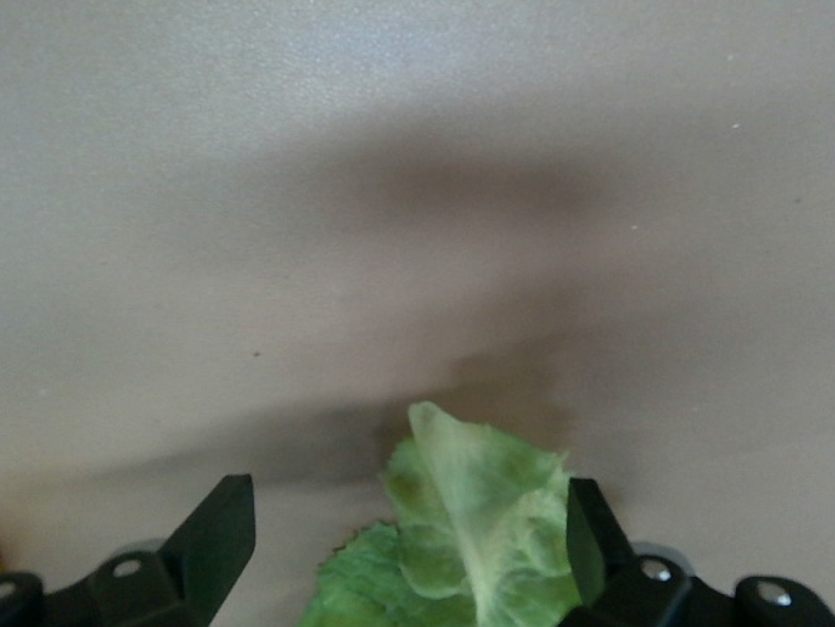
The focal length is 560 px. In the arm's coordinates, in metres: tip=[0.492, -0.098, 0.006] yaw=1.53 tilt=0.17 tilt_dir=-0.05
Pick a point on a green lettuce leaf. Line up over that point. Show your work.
Green lettuce leaf: pixel (471, 534)
Where the gripper would land: (416, 487)
Error right in the image ≈ 0.015 m
Error up in the image ≈ -0.003 m
Image right, in the arm's axes = (cos(yaw), sin(yaw)) = (cos(1.53), sin(1.53)) = (0.041, 0.999)
Image up, in the arm's axes = (-sin(yaw), cos(yaw)) = (-0.999, 0.041)
Move = error right × image right + error up × image up = 0.015 × (0.041, 0.999) + (-0.003) × (-0.999, 0.041) = (0.004, 0.015) m
New position = tip + move = (0.492, -0.098) + (0.004, 0.015) = (0.496, -0.083) m
Length of the move = √(0.004² + 0.015²) = 0.016 m
Already lined up (within 0.02 m)? 0.016 < 0.02, so yes
